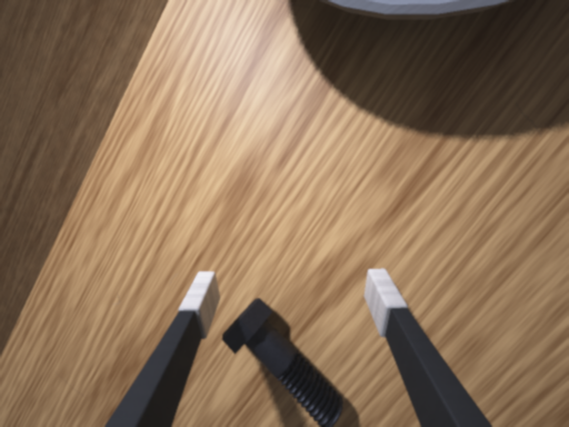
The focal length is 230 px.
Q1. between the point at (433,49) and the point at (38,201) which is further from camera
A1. Farther: the point at (38,201)

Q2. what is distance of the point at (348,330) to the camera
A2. 4.6 in, roughly.

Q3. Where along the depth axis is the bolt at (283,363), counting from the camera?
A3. 4.2 in from the camera.

